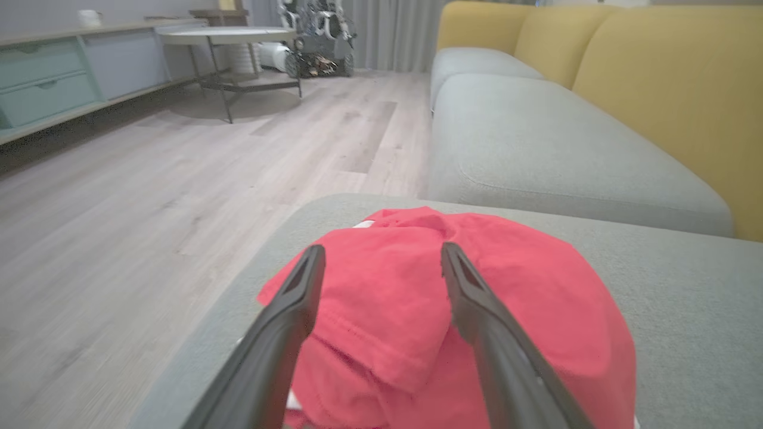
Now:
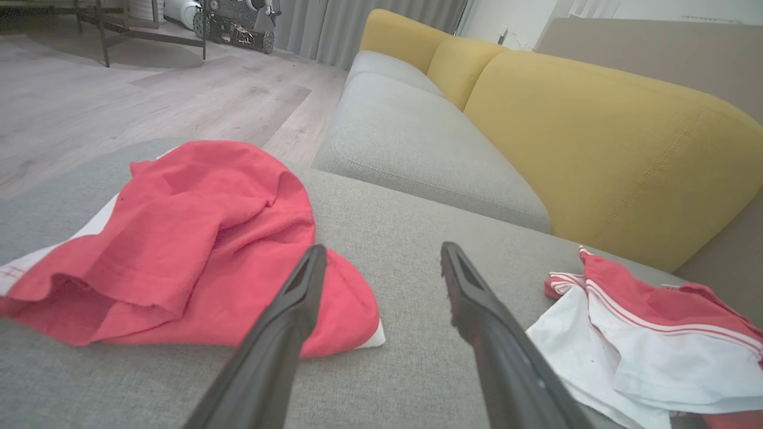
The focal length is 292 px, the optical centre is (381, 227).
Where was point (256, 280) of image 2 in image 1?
hidden
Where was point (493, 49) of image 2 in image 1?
[601, 12]
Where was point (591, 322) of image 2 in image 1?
out of view
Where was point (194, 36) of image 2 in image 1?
[288, 77]
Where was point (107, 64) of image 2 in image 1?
[230, 121]
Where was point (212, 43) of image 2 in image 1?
[303, 80]
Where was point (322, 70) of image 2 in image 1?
[401, 78]
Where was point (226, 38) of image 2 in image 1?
[313, 72]
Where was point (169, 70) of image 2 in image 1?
[277, 115]
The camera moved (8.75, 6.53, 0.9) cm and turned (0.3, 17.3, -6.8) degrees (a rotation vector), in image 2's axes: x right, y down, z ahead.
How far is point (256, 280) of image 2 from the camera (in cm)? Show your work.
In image 1: hidden, so can't triangulate
Depth ≈ 19.0 cm
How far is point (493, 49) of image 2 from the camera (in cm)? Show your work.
In image 1: (601, 12)
Lens distortion: too large to triangulate
Depth ≈ 145.0 cm
